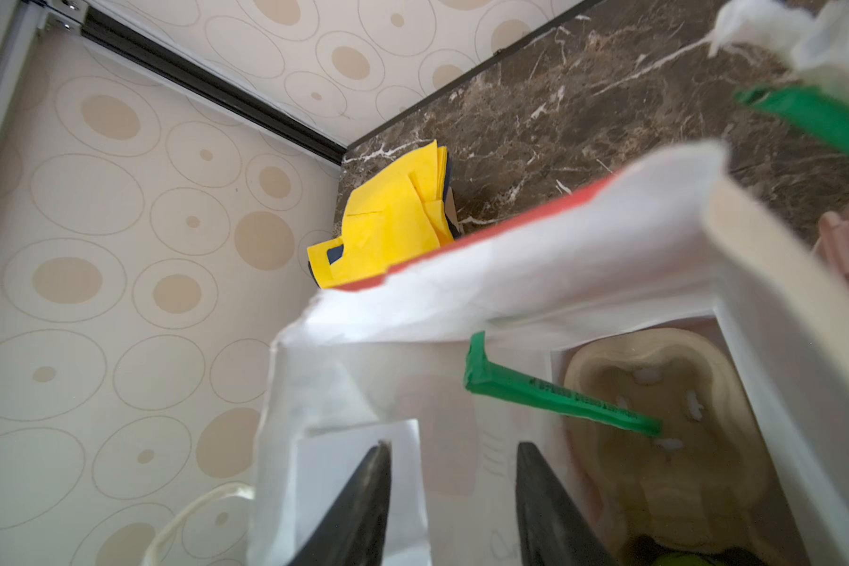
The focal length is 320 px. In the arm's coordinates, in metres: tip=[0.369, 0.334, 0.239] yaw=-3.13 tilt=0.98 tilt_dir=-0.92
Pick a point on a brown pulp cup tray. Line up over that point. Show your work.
Brown pulp cup tray: pixel (671, 417)
Spot straight below the gripper: (630, 411)
Error right in the image ≈ 0.025 m
Error up in the image ≈ -0.003 m
Image right, in the arm's axes = (cos(yaw), sin(yaw)) = (cos(-3.13), sin(-3.13)) = (-1.000, -0.012)
Image up, in the arm's axes = (-sin(yaw), cos(yaw)) = (0.012, -1.000)
Move = error right * image right + error up * image up = 0.025 * (-1.000, -0.012) + (-0.003) * (0.012, -1.000) = (-0.025, 0.003) m
New position = tip + move = (0.369, 0.334) + (-0.025, 0.003) = (0.344, 0.337) m
Distance to move = sqrt((-0.025)^2 + 0.003^2) = 0.025 m
Lined up to begin with (within 0.02 m)? 0.025 >= 0.02, so no
